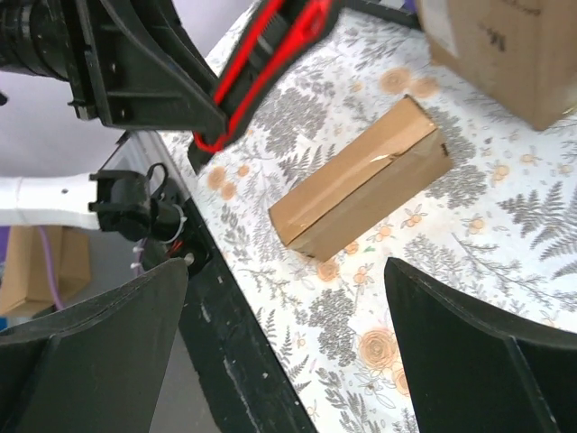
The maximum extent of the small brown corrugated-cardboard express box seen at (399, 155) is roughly 0.174 meters.
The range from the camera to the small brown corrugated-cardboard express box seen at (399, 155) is 0.315 meters.
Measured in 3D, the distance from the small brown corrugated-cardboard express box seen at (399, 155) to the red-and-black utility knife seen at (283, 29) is 0.166 meters.
